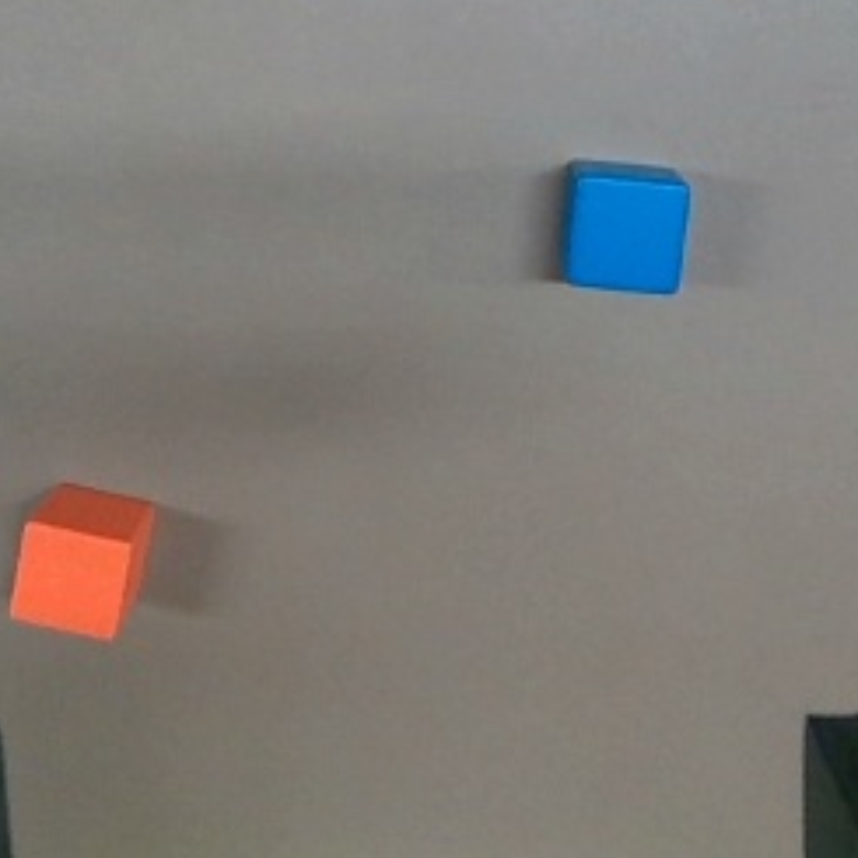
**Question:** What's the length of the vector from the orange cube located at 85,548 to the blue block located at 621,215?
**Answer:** 11.3 inches.

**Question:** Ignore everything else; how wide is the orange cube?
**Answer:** 2.1 inches.

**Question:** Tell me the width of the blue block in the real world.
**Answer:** 2.0 inches.

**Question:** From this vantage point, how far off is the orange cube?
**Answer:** 24.3 inches.

